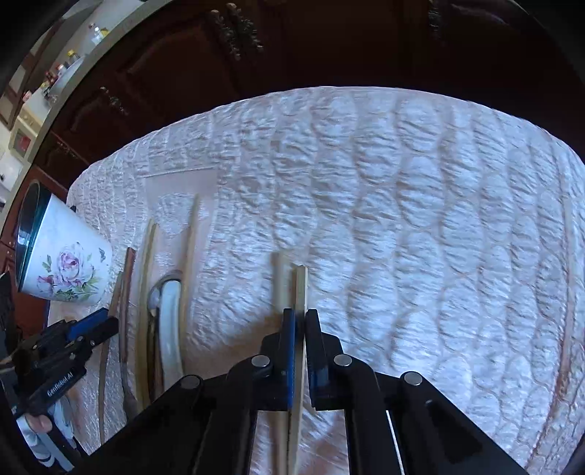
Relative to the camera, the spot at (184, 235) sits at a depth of 169mm.
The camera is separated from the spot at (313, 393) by 68mm.
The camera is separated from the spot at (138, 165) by 179mm.
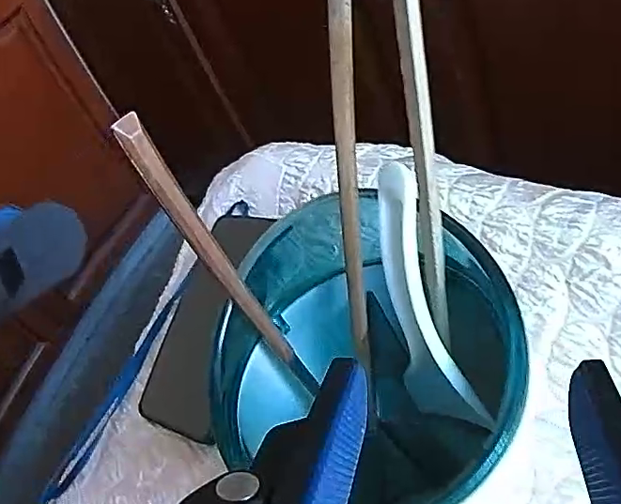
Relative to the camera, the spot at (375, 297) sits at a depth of 227mm.
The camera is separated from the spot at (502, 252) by 291mm.
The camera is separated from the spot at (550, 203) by 283mm.
